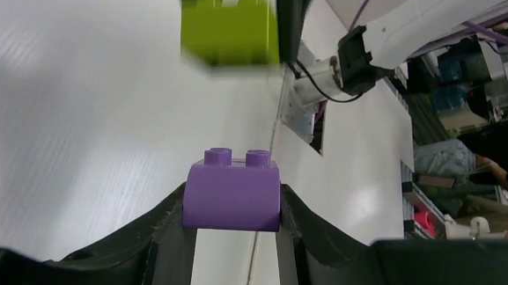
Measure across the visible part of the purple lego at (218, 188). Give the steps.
Real span ≈ 3.2 cm
Edges: (185, 187), (279, 191)
Apparent span = √((279 - 185)² + (191 - 187)²) = 94 px
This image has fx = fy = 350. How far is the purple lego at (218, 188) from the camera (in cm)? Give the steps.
Depth = focal length × real span / apparent span = 350 × 3.2 / 94 = 11.9 cm
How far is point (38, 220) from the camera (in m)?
0.28
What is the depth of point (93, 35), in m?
0.35
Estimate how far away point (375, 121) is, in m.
0.88
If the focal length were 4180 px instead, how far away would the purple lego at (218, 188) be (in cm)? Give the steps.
Depth = focal length × real span / apparent span = 4180 × 3.2 / 94 = 142.3 cm
